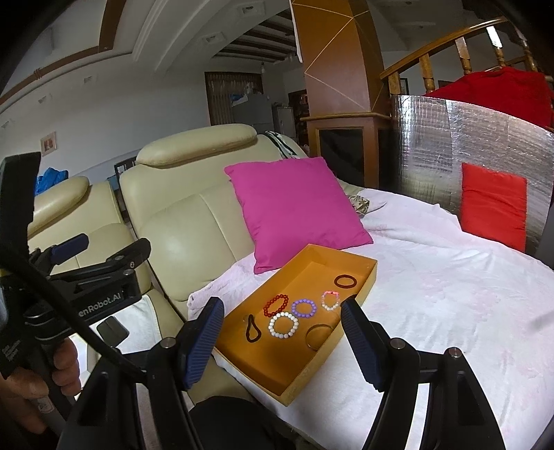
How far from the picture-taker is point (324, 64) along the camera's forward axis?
827mm

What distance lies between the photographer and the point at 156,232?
0.582 meters

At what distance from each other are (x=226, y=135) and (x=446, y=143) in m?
1.080

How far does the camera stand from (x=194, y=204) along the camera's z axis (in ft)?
2.121

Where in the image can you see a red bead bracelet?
(276, 305)

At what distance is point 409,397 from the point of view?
5.0 centimetres

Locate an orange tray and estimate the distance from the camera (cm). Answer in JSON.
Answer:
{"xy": [360, 267], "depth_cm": 50.7}

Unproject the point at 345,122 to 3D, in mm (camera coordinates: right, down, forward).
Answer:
(335, -630, 935)

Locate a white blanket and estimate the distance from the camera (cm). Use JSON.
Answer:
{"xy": [432, 277], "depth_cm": 46.6}

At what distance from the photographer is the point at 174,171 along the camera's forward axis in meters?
0.677

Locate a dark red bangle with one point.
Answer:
(345, 280)

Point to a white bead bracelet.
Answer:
[283,325]

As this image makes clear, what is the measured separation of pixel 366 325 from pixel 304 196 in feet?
1.899

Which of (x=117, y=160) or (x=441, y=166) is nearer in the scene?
(x=441, y=166)

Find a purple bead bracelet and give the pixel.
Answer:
(303, 308)

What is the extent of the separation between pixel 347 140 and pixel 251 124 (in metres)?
3.766

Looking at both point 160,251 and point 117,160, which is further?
point 117,160

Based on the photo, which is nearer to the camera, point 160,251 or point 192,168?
point 160,251

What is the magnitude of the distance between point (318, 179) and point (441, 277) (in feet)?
1.642

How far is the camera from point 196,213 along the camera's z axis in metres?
0.632

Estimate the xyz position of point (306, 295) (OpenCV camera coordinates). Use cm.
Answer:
(6.4, 12.2, 50.0)

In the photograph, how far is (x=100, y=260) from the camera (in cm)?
51.7

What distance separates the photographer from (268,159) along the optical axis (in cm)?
93.3
